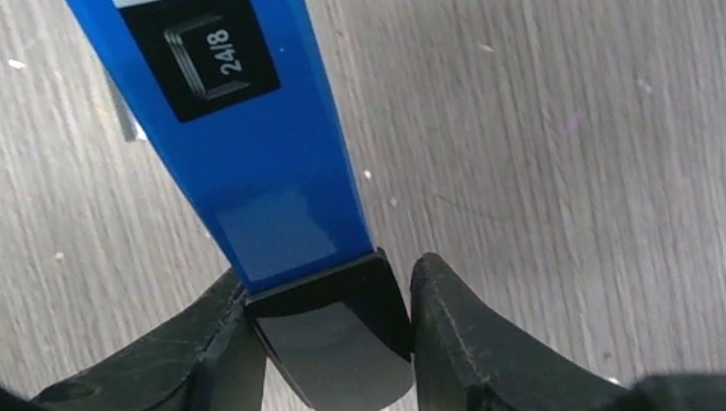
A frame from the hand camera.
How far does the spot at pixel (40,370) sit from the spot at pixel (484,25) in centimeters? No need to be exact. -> The distance is about 18 centimeters.
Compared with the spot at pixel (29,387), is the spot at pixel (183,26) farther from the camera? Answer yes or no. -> no
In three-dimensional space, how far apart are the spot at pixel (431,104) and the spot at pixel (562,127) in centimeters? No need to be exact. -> I get 4 centimeters.
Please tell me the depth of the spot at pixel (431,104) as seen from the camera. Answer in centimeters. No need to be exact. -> I'd estimate 20 centimeters.
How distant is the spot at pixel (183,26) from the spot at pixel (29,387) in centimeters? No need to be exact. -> roughly 19 centimeters
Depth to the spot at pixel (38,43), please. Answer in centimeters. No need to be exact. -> I'd estimate 20 centimeters.
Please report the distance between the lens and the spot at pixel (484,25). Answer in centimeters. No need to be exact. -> Maybe 19 centimeters.
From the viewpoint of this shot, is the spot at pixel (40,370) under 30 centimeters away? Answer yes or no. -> yes
